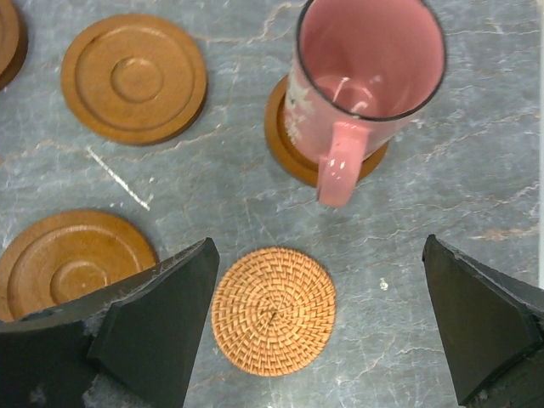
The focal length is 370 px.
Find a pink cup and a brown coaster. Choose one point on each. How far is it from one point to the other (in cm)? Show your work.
Pink cup: pixel (369, 54), depth ~ 27.3 cm
Brown coaster: pixel (274, 301), depth ~ 28.9 cm
Offset in the image plane ~ 20.2 cm
Depth offset = 28.9 - 27.3 = 1.6 cm
Total distance = sqrt(offset in the image plane**2 + depth offset**2) = sqrt(20.2**2 + 1.6**2) = 20.3 cm
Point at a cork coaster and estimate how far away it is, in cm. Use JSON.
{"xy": [81, 250], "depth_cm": 26.8}
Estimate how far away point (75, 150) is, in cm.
28.6
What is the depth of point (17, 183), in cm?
27.6
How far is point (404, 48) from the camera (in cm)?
24.2
